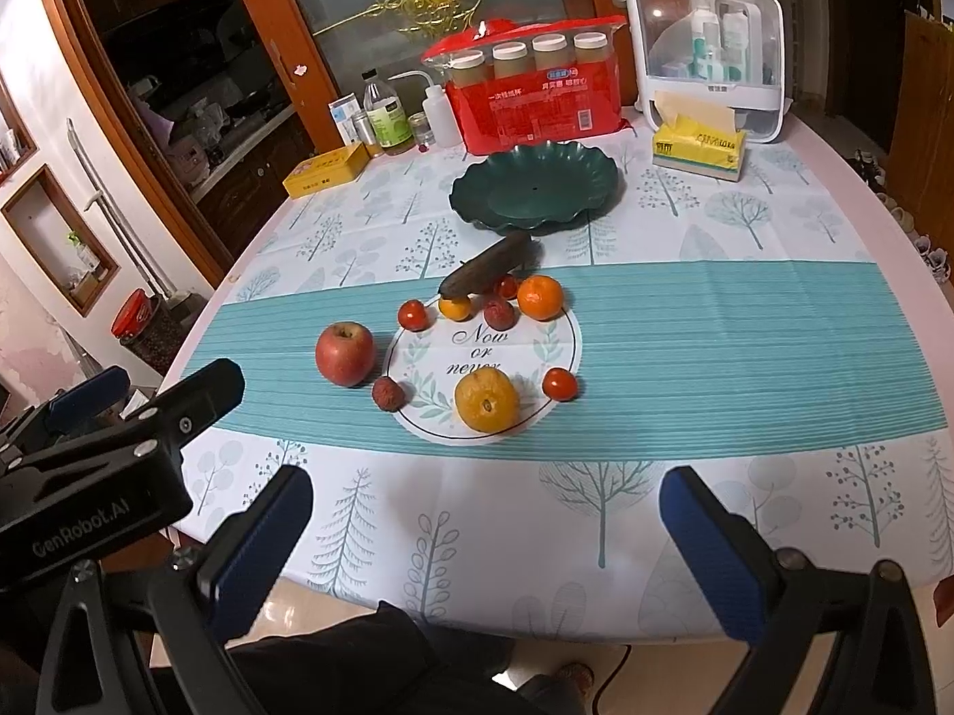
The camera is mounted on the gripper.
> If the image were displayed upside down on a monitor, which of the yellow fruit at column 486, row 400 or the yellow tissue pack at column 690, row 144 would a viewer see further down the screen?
The yellow tissue pack
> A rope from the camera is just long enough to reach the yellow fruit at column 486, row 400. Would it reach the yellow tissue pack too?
No
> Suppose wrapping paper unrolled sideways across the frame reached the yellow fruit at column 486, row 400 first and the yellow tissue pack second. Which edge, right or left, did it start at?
Left
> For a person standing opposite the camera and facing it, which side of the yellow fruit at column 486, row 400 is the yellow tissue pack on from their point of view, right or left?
Left
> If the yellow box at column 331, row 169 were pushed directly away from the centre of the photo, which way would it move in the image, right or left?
Left
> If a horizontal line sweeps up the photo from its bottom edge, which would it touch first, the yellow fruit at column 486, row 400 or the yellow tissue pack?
The yellow fruit
